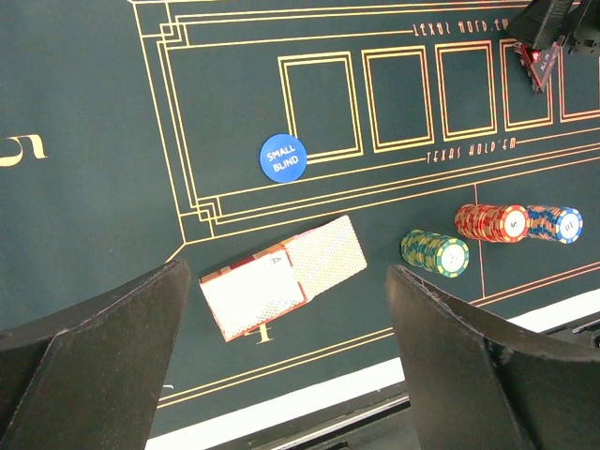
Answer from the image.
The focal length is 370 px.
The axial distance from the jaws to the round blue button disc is 8 inches.
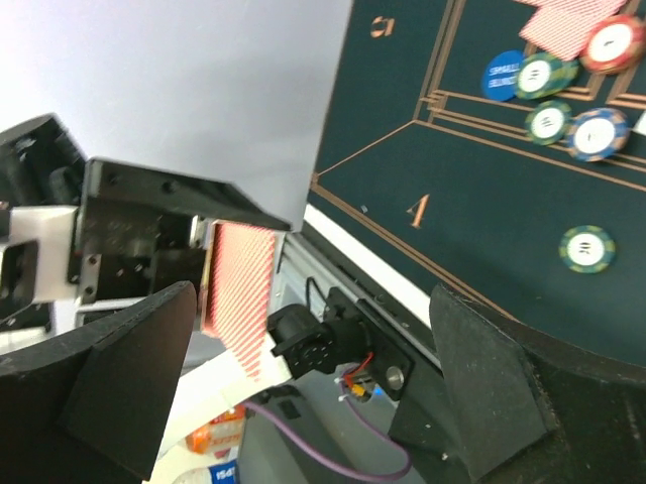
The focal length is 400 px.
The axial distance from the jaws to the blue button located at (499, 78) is 12 inches.
